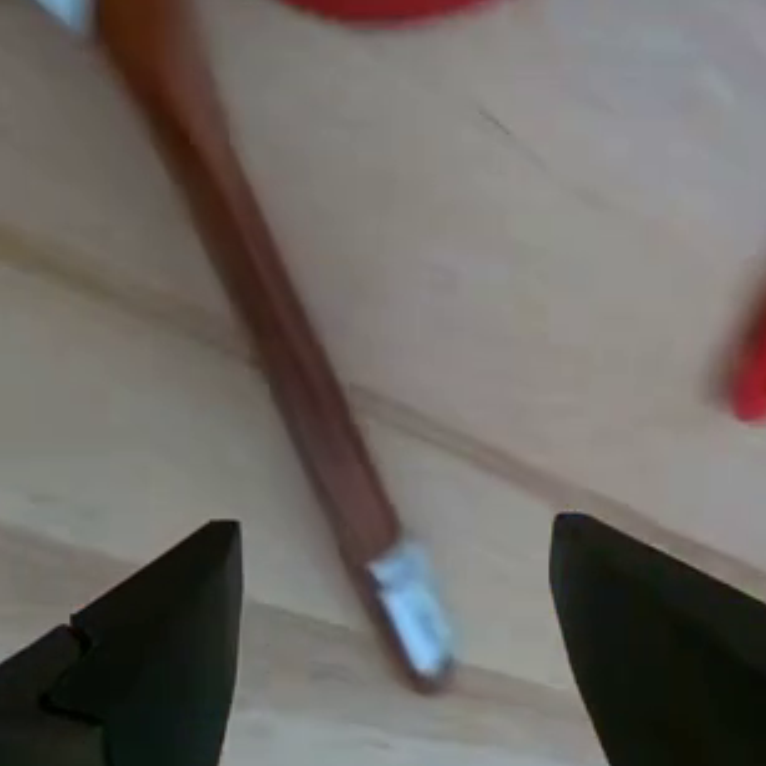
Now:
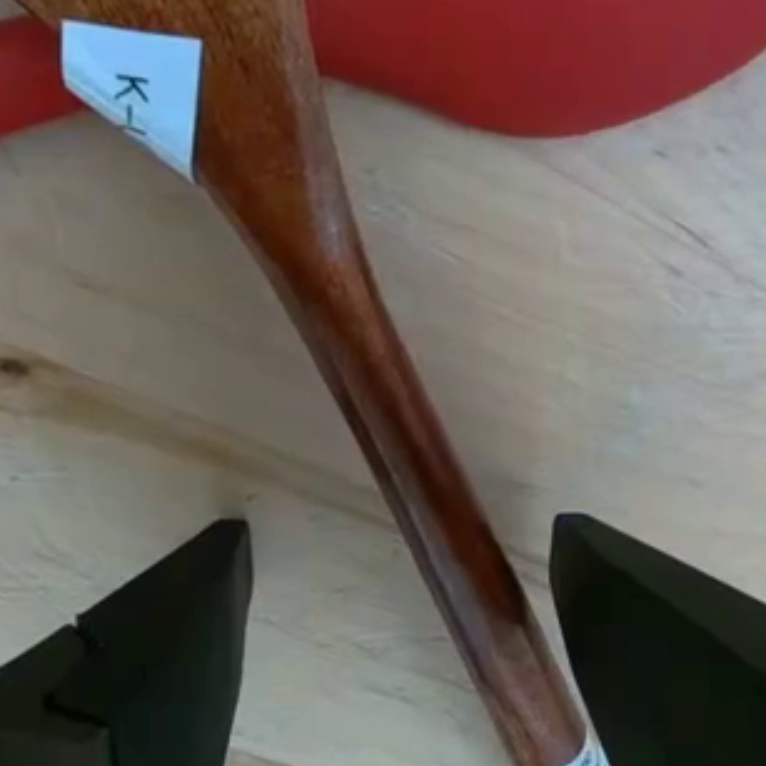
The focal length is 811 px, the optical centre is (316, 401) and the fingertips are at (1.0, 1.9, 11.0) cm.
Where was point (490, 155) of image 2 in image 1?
[330, 39]
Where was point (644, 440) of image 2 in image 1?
[454, 288]
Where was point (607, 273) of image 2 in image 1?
[423, 146]
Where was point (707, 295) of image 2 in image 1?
[507, 173]
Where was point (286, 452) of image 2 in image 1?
[153, 286]
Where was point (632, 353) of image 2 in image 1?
[443, 214]
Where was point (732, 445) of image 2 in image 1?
[522, 297]
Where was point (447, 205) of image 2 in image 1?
[296, 77]
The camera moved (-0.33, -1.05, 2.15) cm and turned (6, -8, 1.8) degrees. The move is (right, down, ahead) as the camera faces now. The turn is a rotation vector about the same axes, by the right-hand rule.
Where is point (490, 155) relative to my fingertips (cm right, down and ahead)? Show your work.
Same point in image 1: (330, 39)
Lens distortion: small
Corrected for the turn = (330, 39) rotated by (-6, 8, -1.8) degrees = (432, 131)
Shift in x = 432 − 490 = -58 px
Pixels from centre = 432 − 316 = 116 px
Depth = (focal length × move right − pixels from centre × move ahead) ÷ shift = (811 × (-0.33) − 116 × 2.15) ÷ (-58) = (-267.63 − 249.4) ÷ (-58) = -517.03 ÷ (-58) = 8.9 cm
Right of the camera = (x − centre x) × depth ÷ focal length = (490 − 316) × 8.9 ÷ 811 = 1.9 cm
Down from the camera = (y − centre y) × depth ÷ focal length = (155 − 401) × 8.9 ÷ 811 = -2.7 cm
From the fingertips = (right, down, depth) − fingertips = (1.9, -2.7, 8.9) − (1.0, 1.9, 11.0) = (0.9, -4.6, -2.1) cm
Is that point where the fingertips would close? no
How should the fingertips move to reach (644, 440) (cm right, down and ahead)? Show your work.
Same point in image 1: (454, 288)
Lens distortion: small
Corrected for the turn = (454, 288) rotated by (-6, 8, -1.8) degrees = (570, 365)
Shift in y = 365 − 440 = -75 px
Pixels from centre = 365 − 401 = -36 px
Depth = (focal length × move down − pixels from centre × move ahead) ÷ shift = (811 × (-1.05) − (-36) × 2.15) ÷ (-75) = (-851.55 − (-77.4)) ÷ (-75) = -774.15 ÷ (-75) = 10.3 cm
Right of the camera = (x − centre x) × depth ÷ focal length = (644 − 316) × 10.3 ÷ 811 = 4.2 cm
Down from the camera = (y − centre y) × depth ÷ focal length = (440 − 401) × 10.3 ÷ 811 = 0.5 cm
From the fingertips = (right, down, depth) − fingertips = (4.2, 0.5, 10.3) − (1.0, 1.9, 11.0) = (3.2, -1.4, -0.7) cm
Is that point where the fingertips would close? maybe
